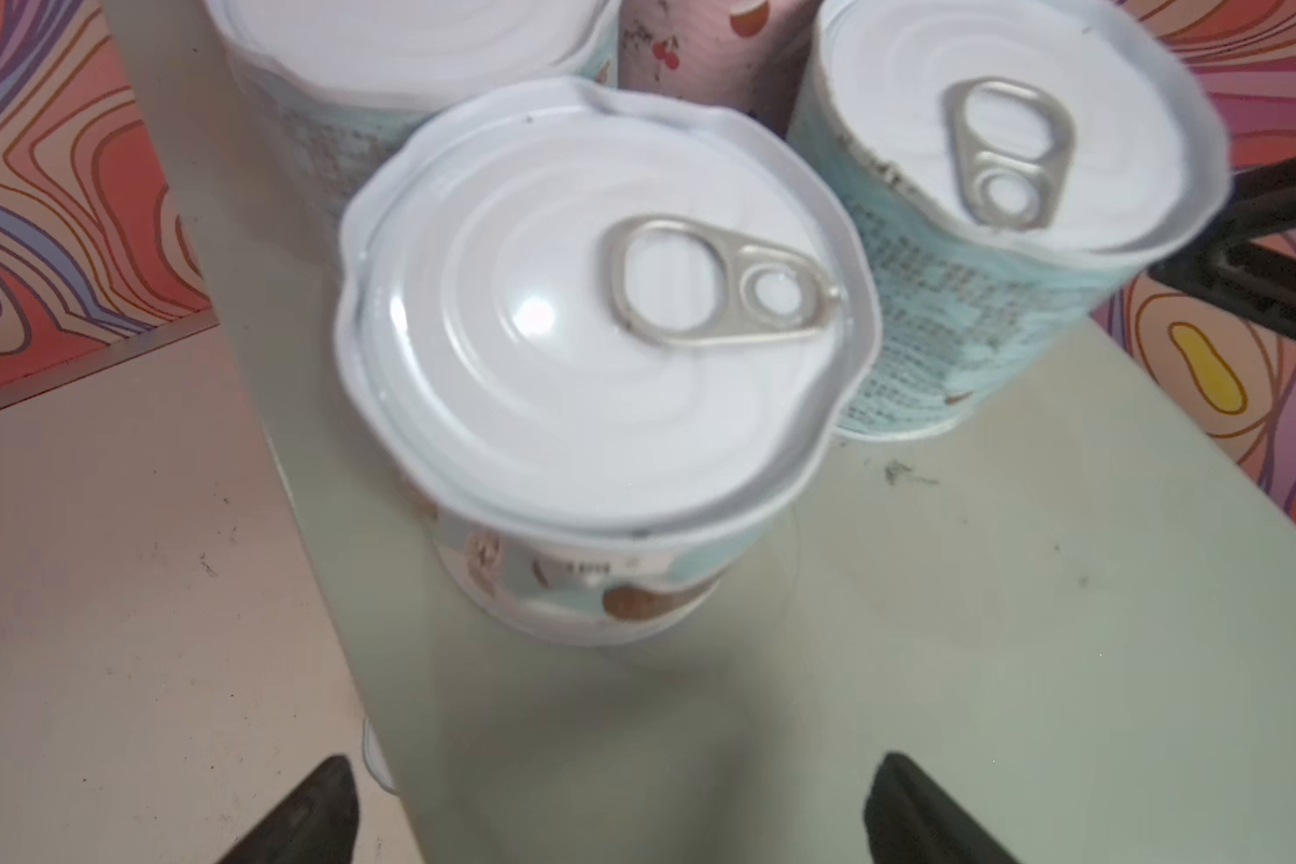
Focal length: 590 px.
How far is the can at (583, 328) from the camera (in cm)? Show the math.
Physical span ≈ 7.3 cm
Opposite edges: (402, 150), (774, 515)
Apparent span = √((774 - 402)² + (515 - 150)²) = 521 px
Distance = focal length × physical span / apparent span = 590 × 7.3 / 521 = 8.3 cm
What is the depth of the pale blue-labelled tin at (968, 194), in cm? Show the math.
Physical span ≈ 7.1 cm
Opposite edges: (821, 10), (1073, 325)
Apparent span = √((1073 - 821)² + (325 - 10)²) = 403 px
Distance = focal length × physical span / apparent span = 590 × 7.1 / 403 = 10.4 cm
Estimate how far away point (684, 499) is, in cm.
7.3
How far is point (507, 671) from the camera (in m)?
0.119
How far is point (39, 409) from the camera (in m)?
0.503
